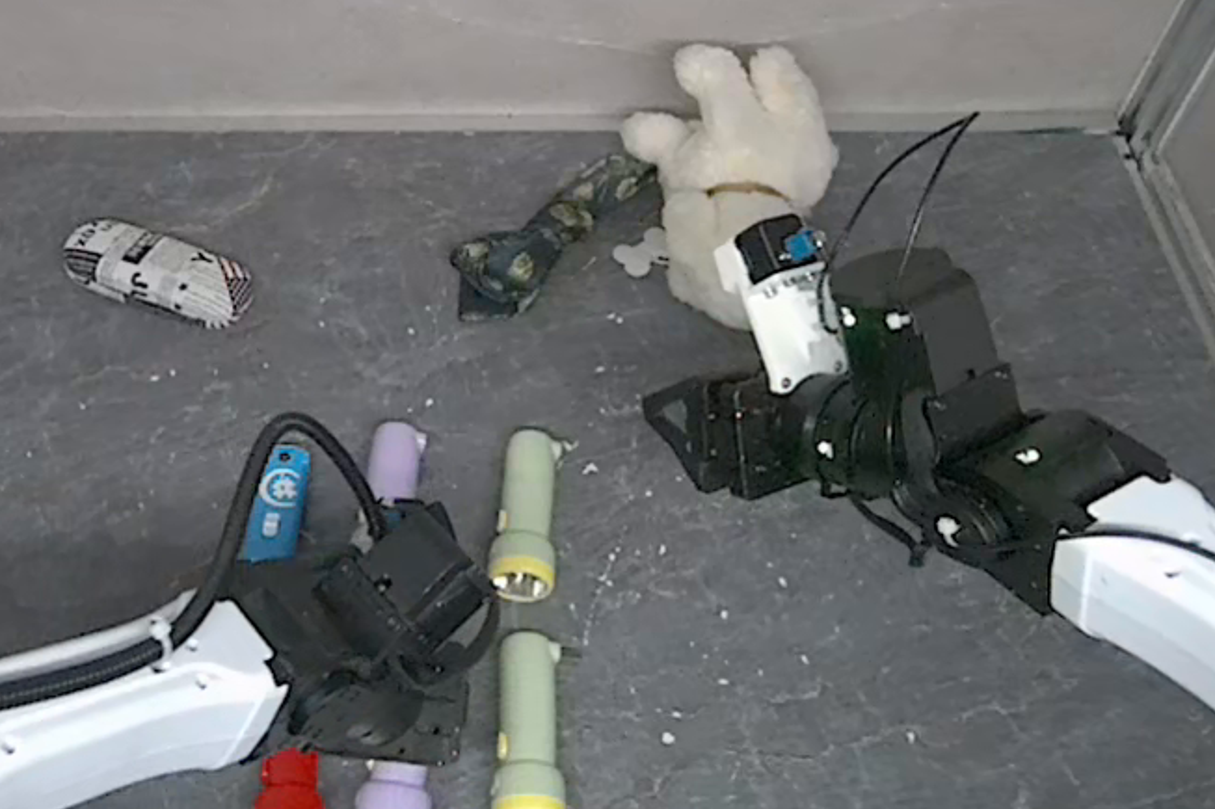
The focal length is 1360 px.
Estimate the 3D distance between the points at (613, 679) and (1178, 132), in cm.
76.9
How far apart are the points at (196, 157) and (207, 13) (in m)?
0.13
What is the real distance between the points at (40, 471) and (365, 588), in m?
0.43
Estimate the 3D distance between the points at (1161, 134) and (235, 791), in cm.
99.7
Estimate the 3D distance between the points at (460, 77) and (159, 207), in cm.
28.9
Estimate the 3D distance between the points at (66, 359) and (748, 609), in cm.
55.3
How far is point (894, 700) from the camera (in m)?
0.90
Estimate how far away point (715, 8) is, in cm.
117.0
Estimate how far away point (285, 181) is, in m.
1.20
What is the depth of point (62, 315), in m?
1.10
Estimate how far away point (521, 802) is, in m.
0.82
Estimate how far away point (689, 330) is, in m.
1.08
